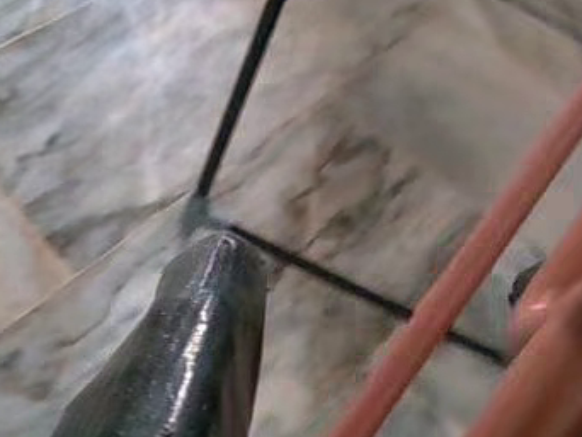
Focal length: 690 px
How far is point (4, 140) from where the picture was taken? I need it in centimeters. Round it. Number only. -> 84
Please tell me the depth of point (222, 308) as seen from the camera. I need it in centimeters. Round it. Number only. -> 8
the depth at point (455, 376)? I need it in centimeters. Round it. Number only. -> 85
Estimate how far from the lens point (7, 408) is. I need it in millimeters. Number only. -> 712
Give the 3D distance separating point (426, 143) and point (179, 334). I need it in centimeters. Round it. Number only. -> 95
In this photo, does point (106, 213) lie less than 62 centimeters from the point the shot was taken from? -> no
